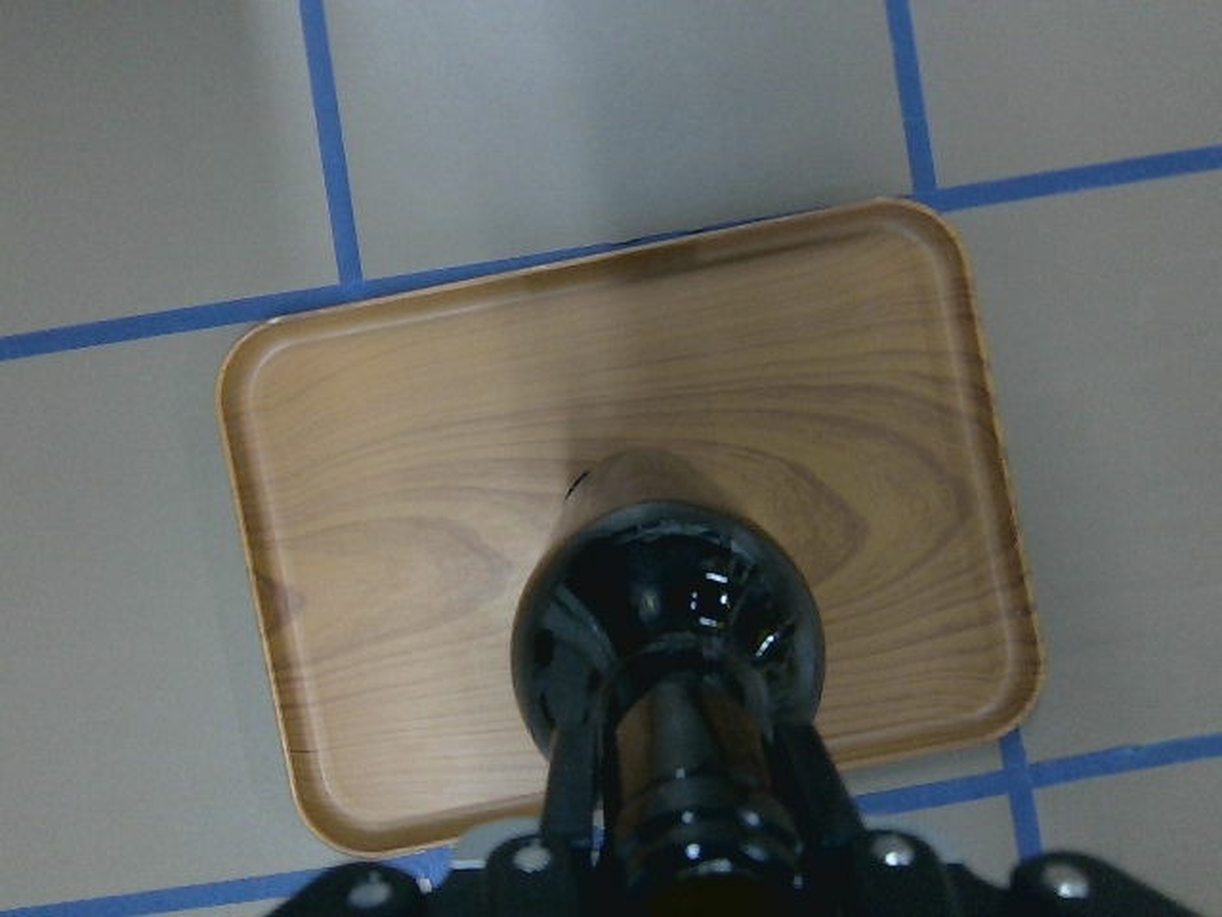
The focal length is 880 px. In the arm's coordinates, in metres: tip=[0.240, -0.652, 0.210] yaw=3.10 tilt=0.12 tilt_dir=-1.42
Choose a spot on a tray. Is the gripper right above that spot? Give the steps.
Tray: at (799, 354)
Where the gripper would land: (684, 778)
Error right in the image ~ 0.059 m
Error up in the image ~ 0.104 m
Image right, in the arm's axes = (cos(yaw), sin(yaw)) = (cos(3.10), sin(3.10)) = (-0.999, 0.042)
Image up, in the arm's axes = (-sin(yaw), cos(yaw)) = (-0.042, -0.999)
Move = error right * image right + error up * image up = 0.059 * (-0.999, 0.042) + 0.104 * (-0.042, -0.999) = (-0.063, -0.101) m
New position = tip + move = (0.240, -0.652) + (-0.063, -0.101) = (0.177, -0.753) m
Length of the move = sqrt((-0.063)**2 + (-0.101)**2) = 0.119 m
Lined up (within 0.02 m)? 0.119 >= 0.02, so no
